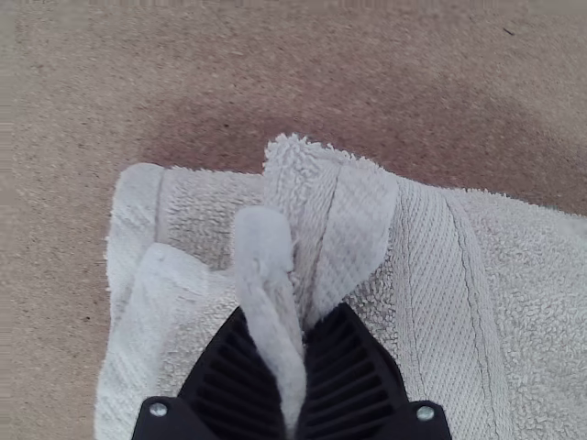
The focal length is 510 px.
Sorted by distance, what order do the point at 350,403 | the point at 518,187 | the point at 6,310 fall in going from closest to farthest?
the point at 350,403
the point at 6,310
the point at 518,187

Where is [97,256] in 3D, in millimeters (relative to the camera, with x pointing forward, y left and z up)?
(166, 71, -9)

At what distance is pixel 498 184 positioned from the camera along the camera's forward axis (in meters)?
0.18

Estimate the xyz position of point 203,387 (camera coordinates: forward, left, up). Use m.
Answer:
(0.099, 0.020, -0.032)

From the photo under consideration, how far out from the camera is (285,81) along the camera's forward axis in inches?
6.83

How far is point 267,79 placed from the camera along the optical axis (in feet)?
0.57

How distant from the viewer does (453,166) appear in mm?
181

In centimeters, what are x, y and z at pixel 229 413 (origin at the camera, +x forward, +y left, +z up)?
(9.7, 1.4, -3.8)

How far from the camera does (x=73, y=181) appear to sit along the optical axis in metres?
0.16

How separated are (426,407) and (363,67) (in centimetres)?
12.7

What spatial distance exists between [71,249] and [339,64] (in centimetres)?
11.8

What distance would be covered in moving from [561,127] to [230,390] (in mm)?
173

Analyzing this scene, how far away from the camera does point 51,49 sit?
0.16m

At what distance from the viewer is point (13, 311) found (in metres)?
0.16

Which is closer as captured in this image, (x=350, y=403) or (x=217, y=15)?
(x=350, y=403)

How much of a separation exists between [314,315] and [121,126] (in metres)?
0.10

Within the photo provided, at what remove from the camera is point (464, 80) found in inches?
7.13

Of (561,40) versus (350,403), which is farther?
(561,40)

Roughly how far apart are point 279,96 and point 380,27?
0.05 meters

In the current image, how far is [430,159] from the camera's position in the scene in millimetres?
180

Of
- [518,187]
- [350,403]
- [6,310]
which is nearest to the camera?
[350,403]

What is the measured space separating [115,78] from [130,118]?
1.8 cm

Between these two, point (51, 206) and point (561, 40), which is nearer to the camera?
point (51, 206)
